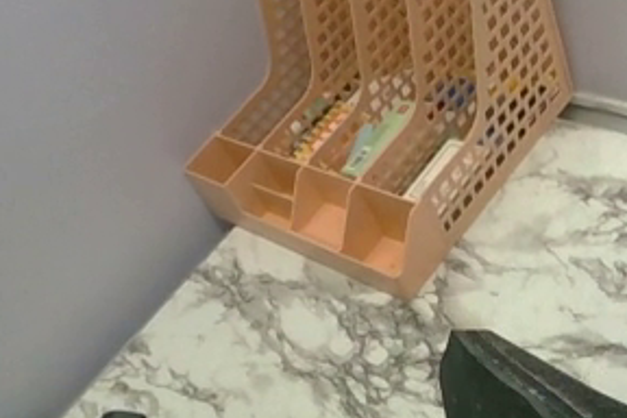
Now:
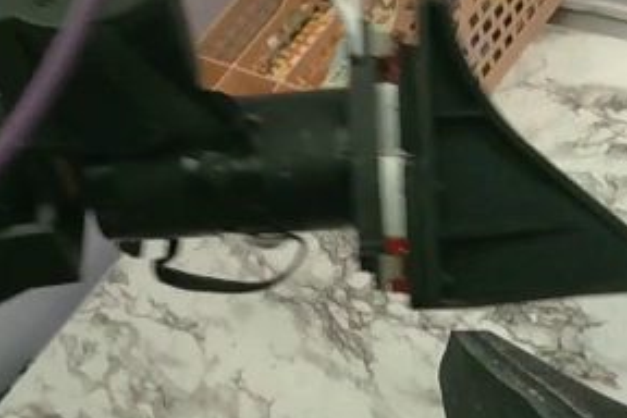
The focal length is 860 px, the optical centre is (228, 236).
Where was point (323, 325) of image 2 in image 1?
[341, 399]
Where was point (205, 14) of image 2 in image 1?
[231, 100]
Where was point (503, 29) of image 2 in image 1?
[517, 122]
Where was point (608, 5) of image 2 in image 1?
[616, 103]
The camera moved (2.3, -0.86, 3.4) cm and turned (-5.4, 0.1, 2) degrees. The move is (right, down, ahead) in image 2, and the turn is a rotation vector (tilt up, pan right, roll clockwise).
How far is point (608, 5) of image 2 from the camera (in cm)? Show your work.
In image 1: (616, 103)
Lens distortion: small
With the camera's turn undone = (616, 103) rotated by (5.4, -0.1, -2) degrees = (616, 5)
Shift in x = 616 − 608 = 8 px, too small to triangulate
Estimated depth ≈ 86.3 cm
